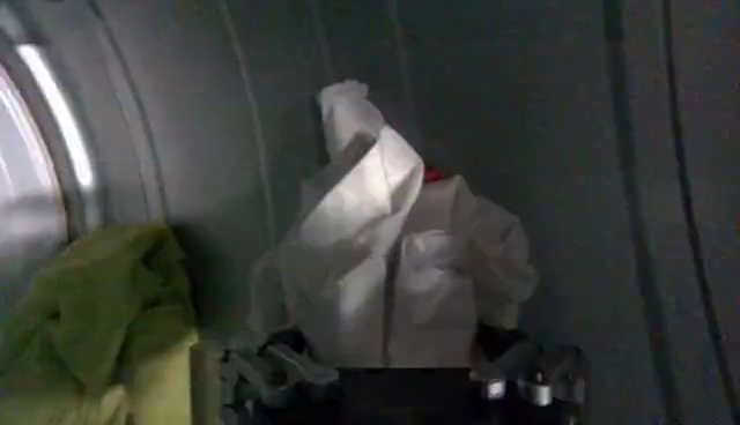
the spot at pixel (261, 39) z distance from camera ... 16.4 centimeters
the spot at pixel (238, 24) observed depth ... 16.6 centimeters
